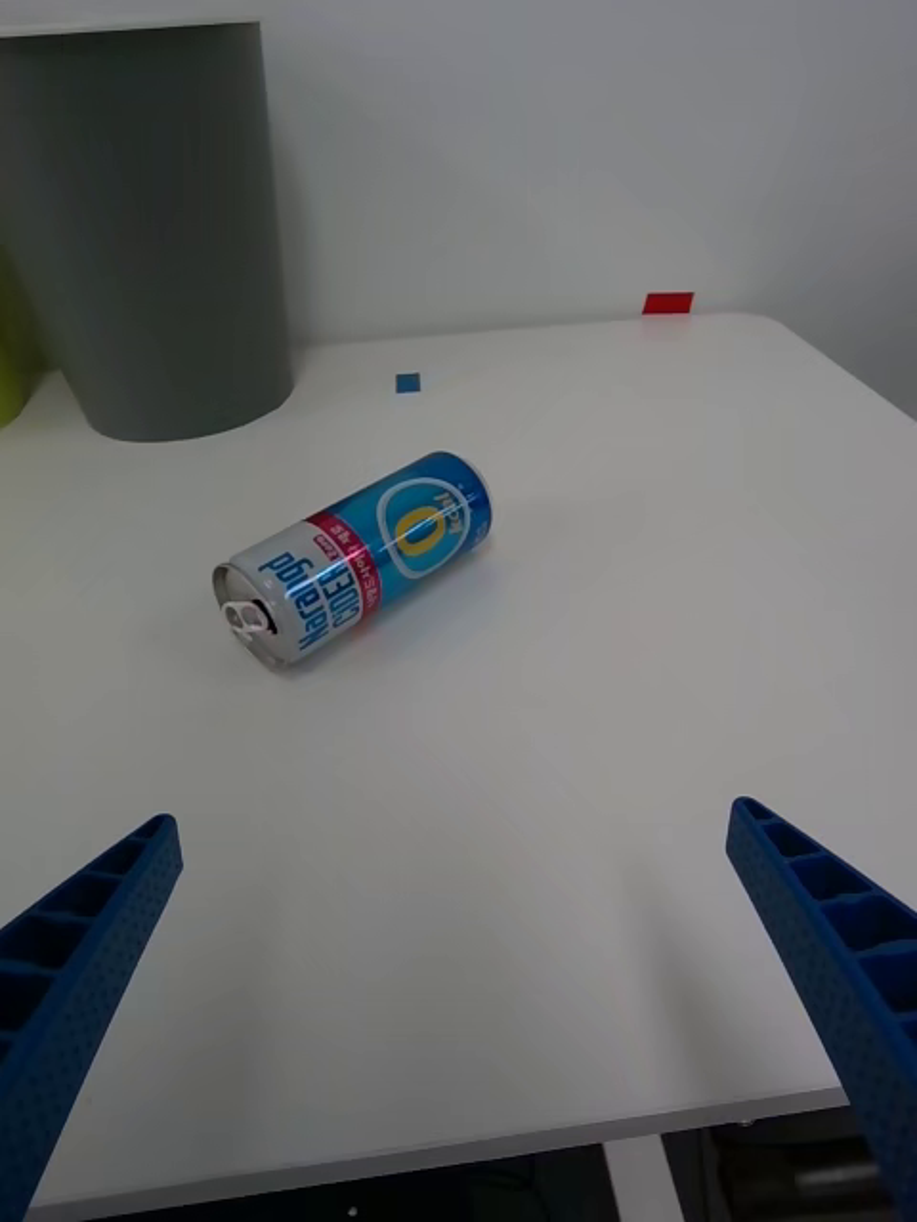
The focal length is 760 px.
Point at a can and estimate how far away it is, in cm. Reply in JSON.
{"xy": [304, 587], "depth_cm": 30.9}
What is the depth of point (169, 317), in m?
0.469
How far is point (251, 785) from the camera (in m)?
0.284
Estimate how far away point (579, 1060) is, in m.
0.204
